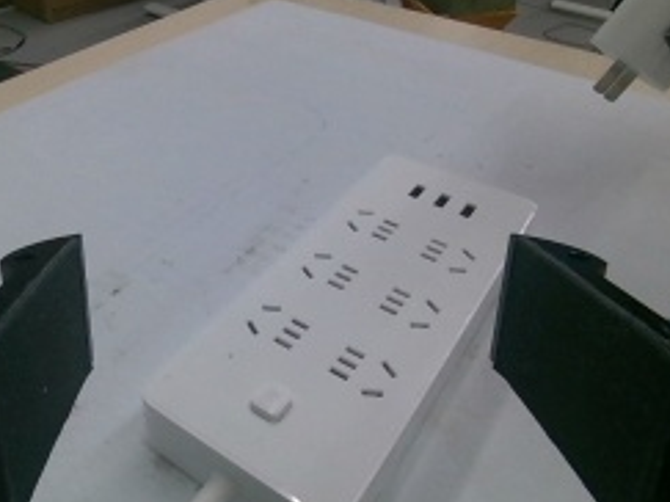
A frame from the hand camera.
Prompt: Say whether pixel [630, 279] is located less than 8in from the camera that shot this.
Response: no

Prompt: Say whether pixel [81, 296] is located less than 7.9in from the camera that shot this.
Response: yes

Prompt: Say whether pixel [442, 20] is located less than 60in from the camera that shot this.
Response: yes

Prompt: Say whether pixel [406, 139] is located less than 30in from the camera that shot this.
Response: yes

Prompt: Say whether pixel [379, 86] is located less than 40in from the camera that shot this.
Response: yes

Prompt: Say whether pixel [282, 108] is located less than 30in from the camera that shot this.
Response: yes

